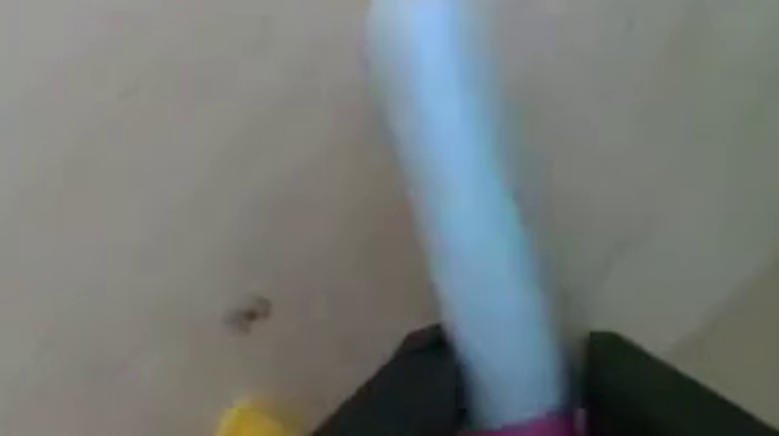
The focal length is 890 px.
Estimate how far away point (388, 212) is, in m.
0.104
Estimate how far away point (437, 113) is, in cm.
9.4
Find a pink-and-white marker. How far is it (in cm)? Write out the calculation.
Pixel: (429, 31)
Endpoints: (459, 355), (555, 331)
Size in pixels = √((555 - 459)² + (355 - 331)²) = 99 px
True size ≈ 1.1 cm
Depth = focal length × true size / size in pixels = 890 × 1.1 / 99 = 9.9 cm
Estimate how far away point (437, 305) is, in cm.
10.5
